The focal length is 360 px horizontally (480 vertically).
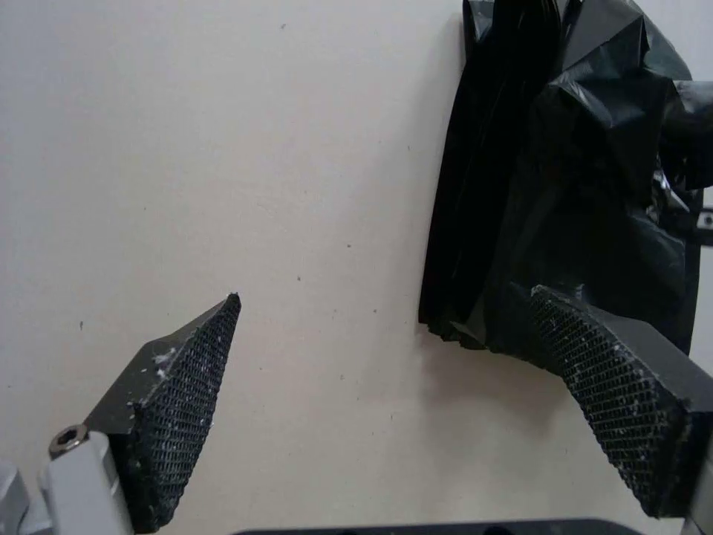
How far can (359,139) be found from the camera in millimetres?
469

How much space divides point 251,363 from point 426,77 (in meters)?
0.36

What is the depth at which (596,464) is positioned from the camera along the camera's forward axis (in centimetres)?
56.7

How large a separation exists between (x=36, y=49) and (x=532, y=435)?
0.75 metres

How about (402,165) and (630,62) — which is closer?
(630,62)

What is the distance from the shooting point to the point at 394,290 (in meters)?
0.50

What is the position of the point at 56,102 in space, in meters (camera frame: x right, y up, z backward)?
(-0.351, 0.150, -0.421)

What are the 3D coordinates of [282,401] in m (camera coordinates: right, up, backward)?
(-0.099, -0.131, -0.492)

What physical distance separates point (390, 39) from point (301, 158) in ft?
0.53

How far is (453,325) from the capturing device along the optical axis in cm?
44.7

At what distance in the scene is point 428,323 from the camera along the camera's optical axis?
0.48 metres

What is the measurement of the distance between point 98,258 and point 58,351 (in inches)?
4.00

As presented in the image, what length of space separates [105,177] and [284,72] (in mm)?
238

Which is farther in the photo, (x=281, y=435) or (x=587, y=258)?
(x=281, y=435)

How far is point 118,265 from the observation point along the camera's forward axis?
0.45 meters

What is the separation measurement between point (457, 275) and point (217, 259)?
300 millimetres

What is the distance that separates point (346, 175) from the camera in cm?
47.2

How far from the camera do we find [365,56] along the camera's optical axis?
1.505 feet

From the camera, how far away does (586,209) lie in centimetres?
38.0

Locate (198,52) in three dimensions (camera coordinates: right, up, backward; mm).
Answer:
(-190, 200, -434)

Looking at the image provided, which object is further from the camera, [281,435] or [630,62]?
[281,435]
